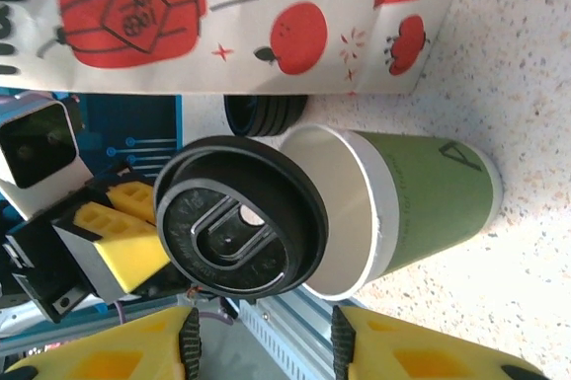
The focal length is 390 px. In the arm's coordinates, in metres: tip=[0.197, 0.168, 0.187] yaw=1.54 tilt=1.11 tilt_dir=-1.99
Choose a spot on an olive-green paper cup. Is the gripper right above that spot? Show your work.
Olive-green paper cup: pixel (426, 191)
Where the gripper would land: right of the image
Gap right in the image ≈ -0.043 m
Gap up in the image ≈ 0.019 m
Image right, in the arm's axes = (cos(yaw), sin(yaw)) = (cos(1.54), sin(1.54)) = (0.031, 1.000)
Image up, in the arm's axes = (-sin(yaw), cos(yaw)) = (-1.000, 0.031)
Move = gap right · image right + gap up · image up = -0.043 · (0.031, 1.000) + 0.019 · (-1.000, 0.031) = (-0.020, -0.042) m
New position = tip + move = (0.197, 0.168) + (-0.020, -0.042) = (0.177, 0.126) m
Distance to move = √((-0.020)² + (-0.042)²) = 0.047 m
Lined up (within 0.02 m)? 0.047 ≥ 0.02, so no
